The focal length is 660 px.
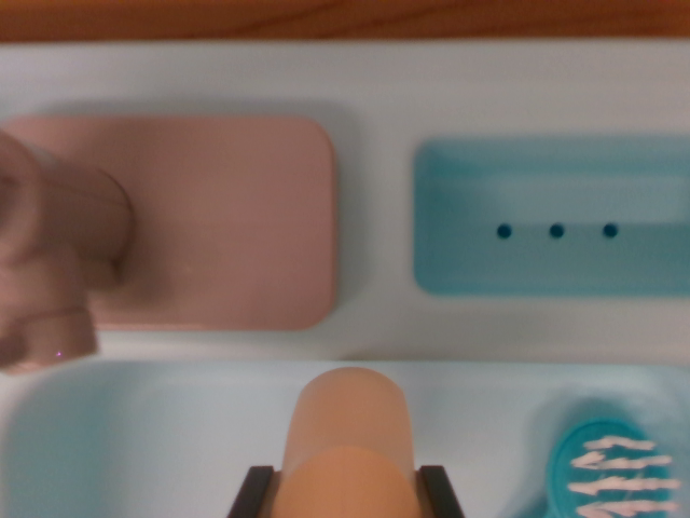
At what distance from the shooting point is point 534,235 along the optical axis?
0.682 feet

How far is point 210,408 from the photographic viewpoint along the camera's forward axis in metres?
0.227

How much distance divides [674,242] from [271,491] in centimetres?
14.6

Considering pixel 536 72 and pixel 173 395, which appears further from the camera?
pixel 173 395

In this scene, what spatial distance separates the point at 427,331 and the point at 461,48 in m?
0.073

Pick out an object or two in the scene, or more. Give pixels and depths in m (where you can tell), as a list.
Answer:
- teal drain (617, 469): 0.199 m
- wooden strip (345, 15)
- pale blue sink basin (140, 432): 0.227 m
- pink faucet (47, 259): 0.121 m
- teal soap tray (555, 216): 0.207 m
- detergent (347, 432): 0.135 m

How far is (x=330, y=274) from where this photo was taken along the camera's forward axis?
6.06 inches

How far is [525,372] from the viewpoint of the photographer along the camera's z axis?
222mm

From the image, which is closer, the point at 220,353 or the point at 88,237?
the point at 88,237

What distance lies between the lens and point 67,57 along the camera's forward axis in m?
0.172

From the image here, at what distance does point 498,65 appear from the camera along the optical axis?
169mm

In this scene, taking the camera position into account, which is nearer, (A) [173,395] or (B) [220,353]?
(B) [220,353]

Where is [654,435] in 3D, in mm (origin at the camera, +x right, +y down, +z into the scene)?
(99, 55, 215)

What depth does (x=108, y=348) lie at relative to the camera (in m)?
0.165

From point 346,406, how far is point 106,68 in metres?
0.106

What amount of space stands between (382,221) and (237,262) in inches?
1.52

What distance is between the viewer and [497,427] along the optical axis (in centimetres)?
22.3

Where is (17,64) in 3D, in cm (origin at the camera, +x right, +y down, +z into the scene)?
(-8.6, -5.2, 17.2)
